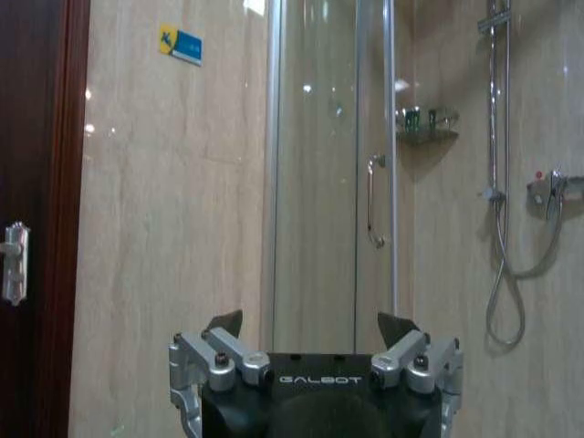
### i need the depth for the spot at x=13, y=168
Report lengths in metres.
0.713 metres

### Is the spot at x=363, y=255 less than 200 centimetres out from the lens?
Yep

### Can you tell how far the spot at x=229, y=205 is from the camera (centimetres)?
92.4 centimetres

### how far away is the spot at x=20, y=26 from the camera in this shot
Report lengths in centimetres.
72.9 centimetres

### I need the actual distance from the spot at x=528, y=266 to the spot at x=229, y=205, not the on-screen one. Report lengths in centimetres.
109.7 centimetres

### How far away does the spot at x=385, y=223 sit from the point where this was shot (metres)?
0.664 metres

